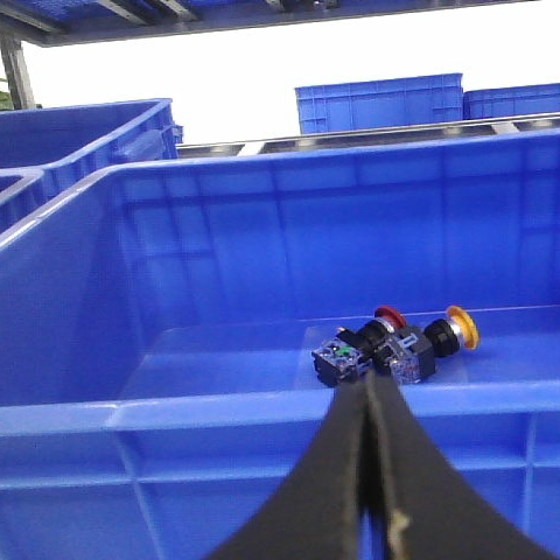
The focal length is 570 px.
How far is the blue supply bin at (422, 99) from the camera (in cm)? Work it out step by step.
Actual size ≈ 42.3 cm
Edges: (298, 111), (462, 96)
Size in the image = √((462 − 298)² + (111 − 96)²) = 165 px
Distance = focal length × actual size ÷ size in the image = 570 × 42.3 ÷ 165 = 146.1 cm
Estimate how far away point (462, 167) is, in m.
0.468
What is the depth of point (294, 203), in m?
0.485
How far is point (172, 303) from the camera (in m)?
0.531
